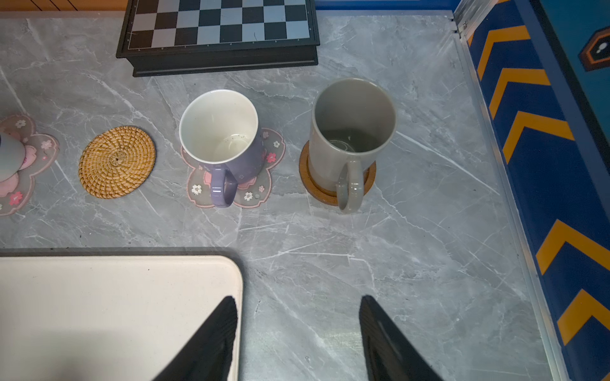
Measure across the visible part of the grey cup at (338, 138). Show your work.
Real span ≈ 6.3 cm
Opposite edges: (311, 126), (376, 156)
Apparent span = √((376 − 311)² + (156 − 126)²) = 72 px
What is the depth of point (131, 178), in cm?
30.6
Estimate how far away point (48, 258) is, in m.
0.27
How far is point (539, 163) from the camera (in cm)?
31.7
